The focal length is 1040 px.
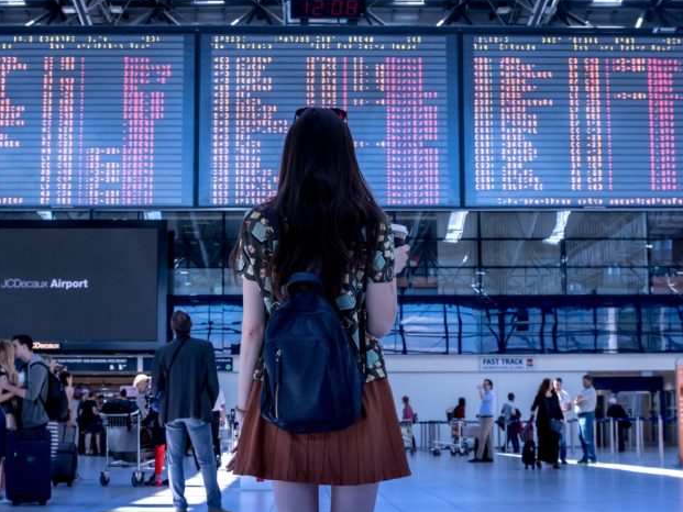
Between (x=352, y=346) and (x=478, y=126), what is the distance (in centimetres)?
1107

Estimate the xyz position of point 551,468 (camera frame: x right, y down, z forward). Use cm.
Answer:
(319, 323, 1578)

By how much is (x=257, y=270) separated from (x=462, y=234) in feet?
94.3

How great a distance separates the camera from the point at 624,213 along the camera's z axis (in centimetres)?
3094

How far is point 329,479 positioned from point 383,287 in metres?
0.47

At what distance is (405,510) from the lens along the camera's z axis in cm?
827

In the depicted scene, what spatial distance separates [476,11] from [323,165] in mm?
25469

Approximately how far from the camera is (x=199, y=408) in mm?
7730

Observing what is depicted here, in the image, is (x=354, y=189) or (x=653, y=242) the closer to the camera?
(x=354, y=189)

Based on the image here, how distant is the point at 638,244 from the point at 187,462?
17.9 m

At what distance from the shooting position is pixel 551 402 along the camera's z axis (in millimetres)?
16268

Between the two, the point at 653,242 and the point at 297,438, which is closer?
the point at 297,438

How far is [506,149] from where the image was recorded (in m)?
13.1

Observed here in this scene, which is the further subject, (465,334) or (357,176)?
(465,334)

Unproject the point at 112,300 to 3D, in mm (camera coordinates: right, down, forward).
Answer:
(-3397, 661, 15352)

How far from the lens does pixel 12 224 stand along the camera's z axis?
50.8 ft

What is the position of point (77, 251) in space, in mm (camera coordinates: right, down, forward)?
(-3963, -74, 15515)

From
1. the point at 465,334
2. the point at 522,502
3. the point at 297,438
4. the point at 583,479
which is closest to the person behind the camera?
the point at 297,438

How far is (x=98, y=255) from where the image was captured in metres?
15.5

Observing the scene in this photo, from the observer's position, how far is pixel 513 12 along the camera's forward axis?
2557 centimetres

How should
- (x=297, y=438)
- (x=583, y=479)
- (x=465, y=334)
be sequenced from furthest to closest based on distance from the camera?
(x=465, y=334) > (x=583, y=479) > (x=297, y=438)

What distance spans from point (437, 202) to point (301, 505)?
1072 centimetres

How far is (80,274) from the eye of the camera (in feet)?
50.7
